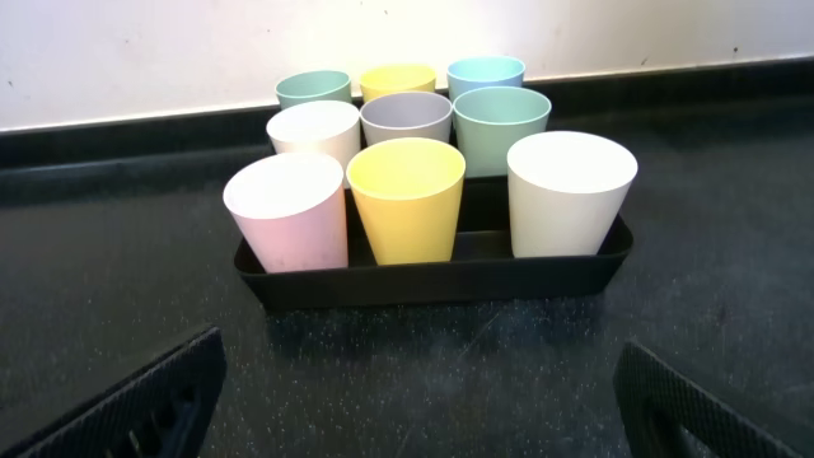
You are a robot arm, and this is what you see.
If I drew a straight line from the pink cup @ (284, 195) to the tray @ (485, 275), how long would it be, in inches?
5.7 in

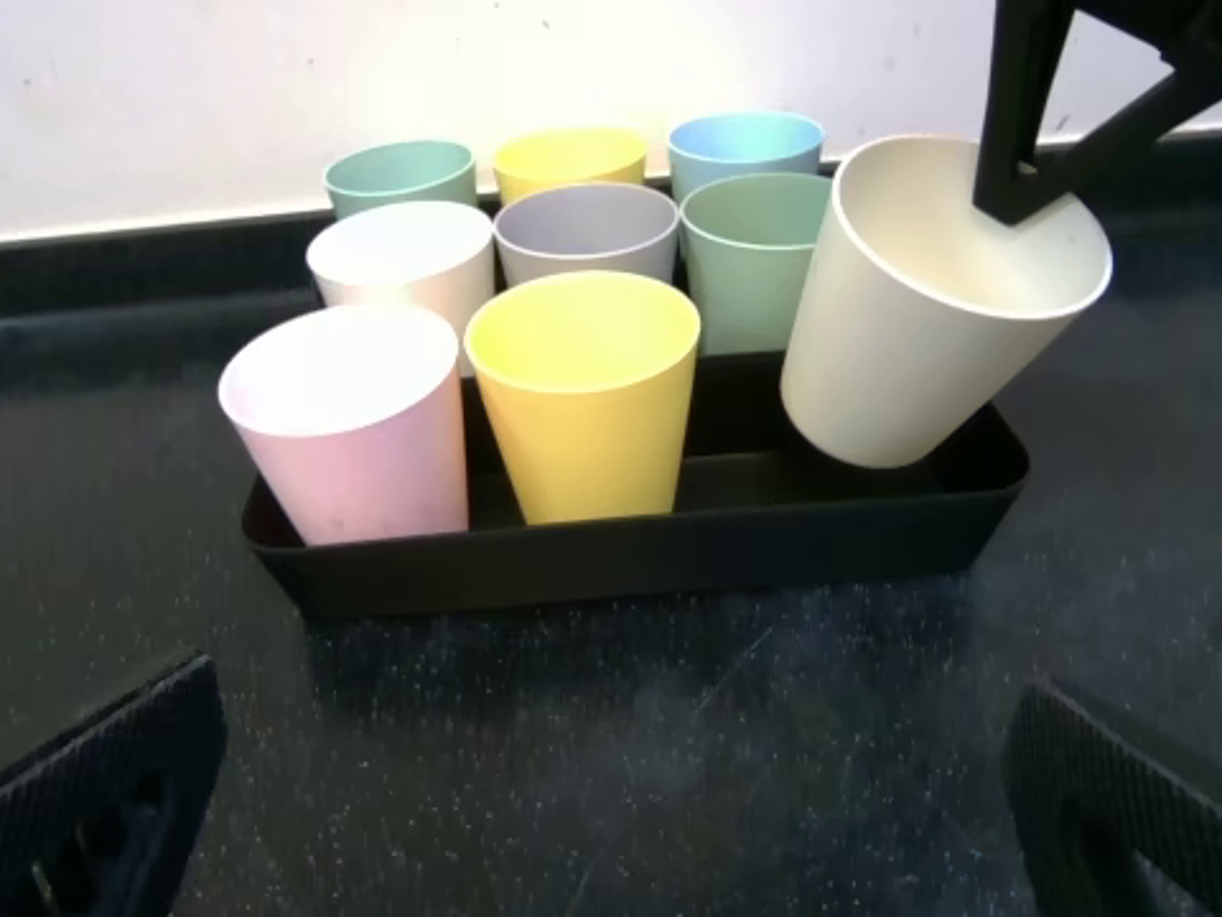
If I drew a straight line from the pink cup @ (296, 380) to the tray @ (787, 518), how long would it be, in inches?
6.4 in

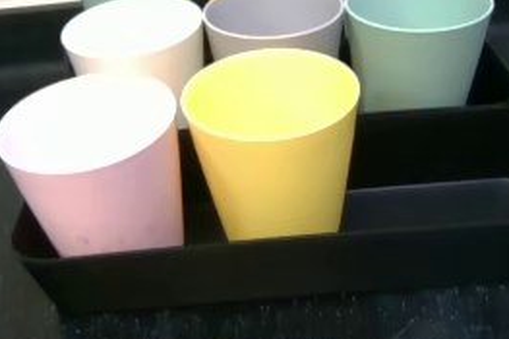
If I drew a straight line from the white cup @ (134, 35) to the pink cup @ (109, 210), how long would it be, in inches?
5.3 in

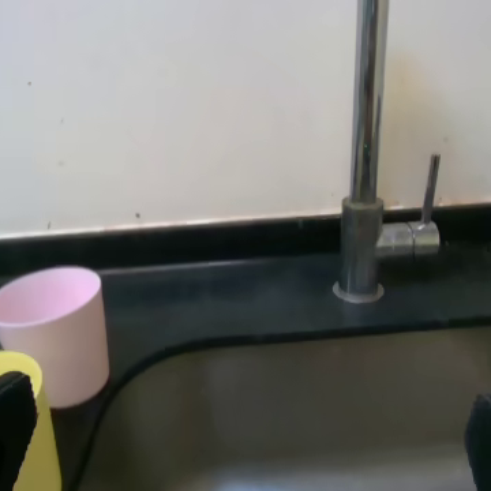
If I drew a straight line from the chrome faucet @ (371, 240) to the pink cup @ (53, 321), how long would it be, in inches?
10.9 in

